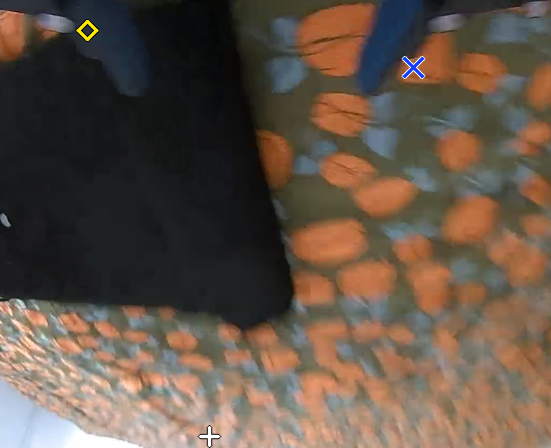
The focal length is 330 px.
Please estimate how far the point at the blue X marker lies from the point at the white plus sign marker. 84.8cm
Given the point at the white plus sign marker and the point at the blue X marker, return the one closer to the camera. The point at the blue X marker
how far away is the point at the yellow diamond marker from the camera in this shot 6.2cm
